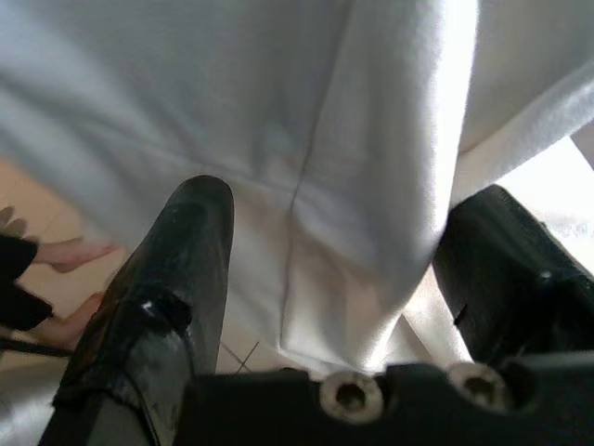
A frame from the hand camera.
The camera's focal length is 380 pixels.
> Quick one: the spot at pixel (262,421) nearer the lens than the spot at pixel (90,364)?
Yes.
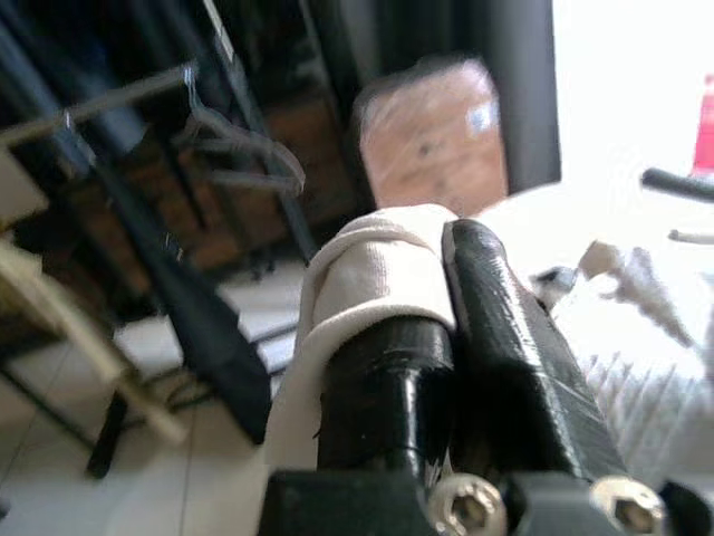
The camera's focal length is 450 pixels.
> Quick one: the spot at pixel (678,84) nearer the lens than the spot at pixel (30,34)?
No.
